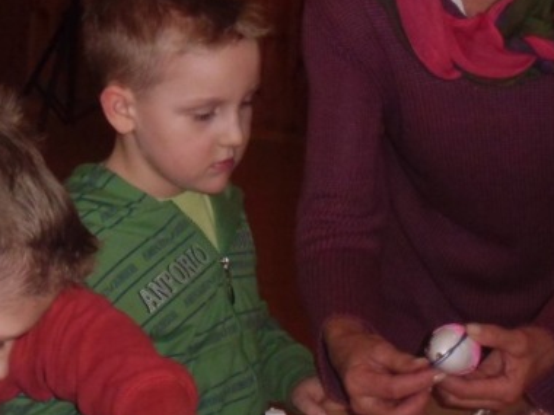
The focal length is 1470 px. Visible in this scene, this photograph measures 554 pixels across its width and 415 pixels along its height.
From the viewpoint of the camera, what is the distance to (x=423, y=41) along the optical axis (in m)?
2.00

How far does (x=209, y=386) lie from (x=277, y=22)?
571cm

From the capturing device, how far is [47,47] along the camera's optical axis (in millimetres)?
7745

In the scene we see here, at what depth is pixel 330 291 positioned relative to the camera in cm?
203

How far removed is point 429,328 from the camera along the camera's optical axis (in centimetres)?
223

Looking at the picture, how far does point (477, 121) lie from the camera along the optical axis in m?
2.03

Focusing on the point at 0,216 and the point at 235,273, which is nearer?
the point at 0,216

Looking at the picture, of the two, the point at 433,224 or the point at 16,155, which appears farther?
the point at 433,224

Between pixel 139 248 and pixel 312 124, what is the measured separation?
1.12ft

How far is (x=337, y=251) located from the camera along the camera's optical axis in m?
2.08

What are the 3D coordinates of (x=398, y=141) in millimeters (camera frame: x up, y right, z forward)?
(95, 176, 2140)

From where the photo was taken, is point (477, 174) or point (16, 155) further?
point (477, 174)

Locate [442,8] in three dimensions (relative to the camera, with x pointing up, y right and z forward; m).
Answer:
(0.27, 0.22, 2.00)

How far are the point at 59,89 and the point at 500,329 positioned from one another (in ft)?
20.4

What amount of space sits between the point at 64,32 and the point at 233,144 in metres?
5.73

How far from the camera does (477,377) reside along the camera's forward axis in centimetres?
181

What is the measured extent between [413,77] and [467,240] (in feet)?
0.93

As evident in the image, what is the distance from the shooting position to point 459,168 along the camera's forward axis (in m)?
2.09

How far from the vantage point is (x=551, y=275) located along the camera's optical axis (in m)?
2.19

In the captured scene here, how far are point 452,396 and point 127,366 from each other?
1.33 ft

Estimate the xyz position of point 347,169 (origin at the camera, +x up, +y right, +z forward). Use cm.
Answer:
(5, 10, 209)
